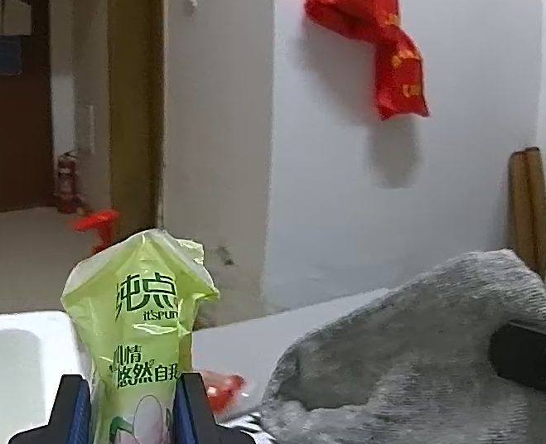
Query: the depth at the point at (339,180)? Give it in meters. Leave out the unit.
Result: 1.63
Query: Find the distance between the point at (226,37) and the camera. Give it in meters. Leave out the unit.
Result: 1.60
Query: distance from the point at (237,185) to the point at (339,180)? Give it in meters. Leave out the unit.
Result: 0.33
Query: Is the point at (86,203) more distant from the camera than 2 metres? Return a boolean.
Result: True
